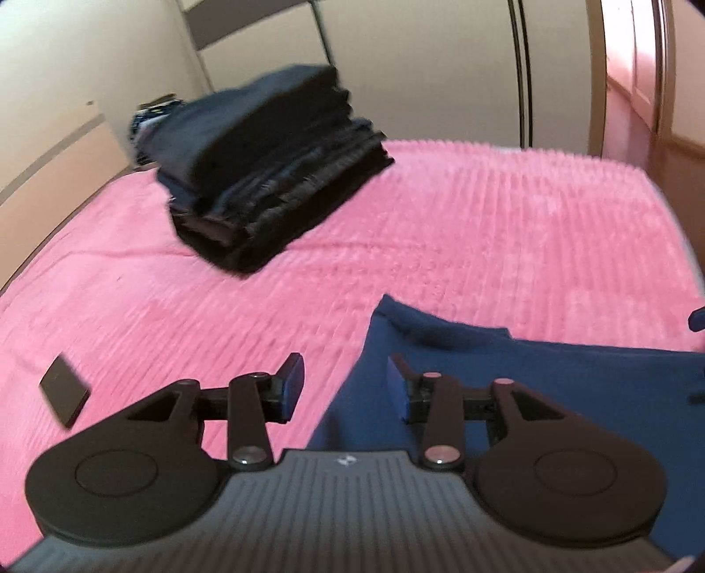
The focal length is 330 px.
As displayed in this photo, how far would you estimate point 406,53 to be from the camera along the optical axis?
1.013m

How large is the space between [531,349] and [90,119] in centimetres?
159.4

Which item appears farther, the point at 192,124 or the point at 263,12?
the point at 263,12

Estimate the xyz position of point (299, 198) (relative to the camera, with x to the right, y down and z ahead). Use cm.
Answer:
(-6.3, -11.0, 40.6)

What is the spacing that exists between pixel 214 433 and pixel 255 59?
1.562 metres

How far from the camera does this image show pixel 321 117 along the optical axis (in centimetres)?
41.1

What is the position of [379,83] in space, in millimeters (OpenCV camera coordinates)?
(122, -809, 1146)

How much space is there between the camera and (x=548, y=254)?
11.28 inches

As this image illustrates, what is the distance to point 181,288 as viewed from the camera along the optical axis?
0.392 m

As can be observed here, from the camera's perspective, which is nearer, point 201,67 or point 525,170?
point 525,170

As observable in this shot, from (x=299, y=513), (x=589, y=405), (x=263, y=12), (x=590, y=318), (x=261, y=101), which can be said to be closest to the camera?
(x=299, y=513)

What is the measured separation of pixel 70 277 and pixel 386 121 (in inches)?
49.86

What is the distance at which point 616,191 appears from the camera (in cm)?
32.5

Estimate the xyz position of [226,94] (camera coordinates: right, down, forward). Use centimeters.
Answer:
(-17.1, -26.5, 38.0)

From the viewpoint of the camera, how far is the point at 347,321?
289mm

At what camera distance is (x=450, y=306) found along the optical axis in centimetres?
27.3

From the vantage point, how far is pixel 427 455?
6.1 centimetres

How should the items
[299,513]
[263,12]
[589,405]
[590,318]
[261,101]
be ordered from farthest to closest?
[263,12] > [261,101] > [590,318] > [589,405] > [299,513]

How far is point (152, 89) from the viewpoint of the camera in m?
1.125

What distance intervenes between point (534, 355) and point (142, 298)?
473 mm

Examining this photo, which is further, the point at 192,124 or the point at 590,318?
the point at 192,124

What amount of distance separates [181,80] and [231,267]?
1461 millimetres

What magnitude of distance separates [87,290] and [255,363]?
471 mm
